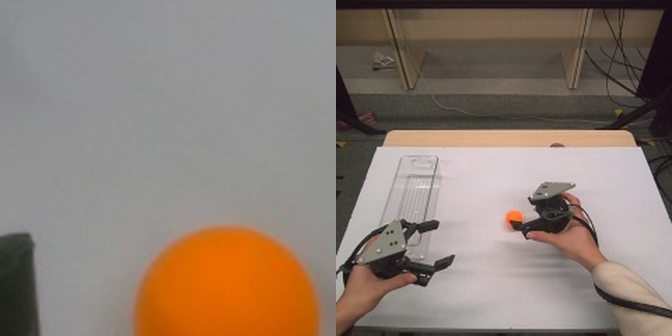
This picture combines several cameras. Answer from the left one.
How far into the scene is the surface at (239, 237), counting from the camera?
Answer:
approximately 12.5 cm
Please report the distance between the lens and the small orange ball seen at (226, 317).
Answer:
approximately 11.5 cm
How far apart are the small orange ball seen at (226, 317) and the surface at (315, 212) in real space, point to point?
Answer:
approximately 6.9 cm
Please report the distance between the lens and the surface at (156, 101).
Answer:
approximately 20.9 cm
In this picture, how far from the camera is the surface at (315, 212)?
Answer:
approximately 17.4 cm
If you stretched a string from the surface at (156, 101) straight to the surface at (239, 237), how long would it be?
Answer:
approximately 9.4 cm
